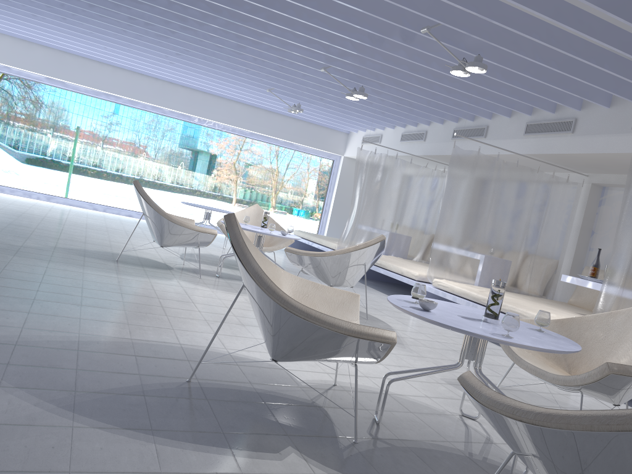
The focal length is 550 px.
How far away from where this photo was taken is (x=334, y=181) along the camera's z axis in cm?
1108

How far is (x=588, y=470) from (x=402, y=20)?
3935mm

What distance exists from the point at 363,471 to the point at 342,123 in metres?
8.65

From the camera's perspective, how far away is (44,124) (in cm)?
1043

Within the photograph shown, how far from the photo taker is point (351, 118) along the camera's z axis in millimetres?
9333

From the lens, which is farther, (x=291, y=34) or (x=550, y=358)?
(x=291, y=34)

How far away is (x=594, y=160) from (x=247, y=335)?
446 centimetres

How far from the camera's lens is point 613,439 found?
3.86 ft

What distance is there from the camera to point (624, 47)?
13.1ft

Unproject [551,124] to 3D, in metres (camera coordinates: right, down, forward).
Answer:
(2.61, -1.25, 6.06)

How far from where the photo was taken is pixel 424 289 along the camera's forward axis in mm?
2442

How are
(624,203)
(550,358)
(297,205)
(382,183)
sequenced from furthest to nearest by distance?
(297,205)
(382,183)
(624,203)
(550,358)

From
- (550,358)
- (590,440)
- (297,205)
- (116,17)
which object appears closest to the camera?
(590,440)

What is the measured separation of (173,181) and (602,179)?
8.11 meters

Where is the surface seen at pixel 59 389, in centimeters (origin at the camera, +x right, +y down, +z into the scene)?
(-95, 56, 202)

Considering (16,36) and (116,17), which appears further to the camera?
(16,36)

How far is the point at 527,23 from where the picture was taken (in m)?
4.07

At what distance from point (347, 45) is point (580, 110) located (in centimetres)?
255

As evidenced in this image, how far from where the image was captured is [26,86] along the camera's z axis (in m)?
10.2

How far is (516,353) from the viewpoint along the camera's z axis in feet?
9.75

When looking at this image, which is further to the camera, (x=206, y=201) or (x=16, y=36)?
(x=206, y=201)

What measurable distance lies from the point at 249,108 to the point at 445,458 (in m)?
8.74

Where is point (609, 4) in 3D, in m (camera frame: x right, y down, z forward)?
(1.84, -1.46, 3.43)
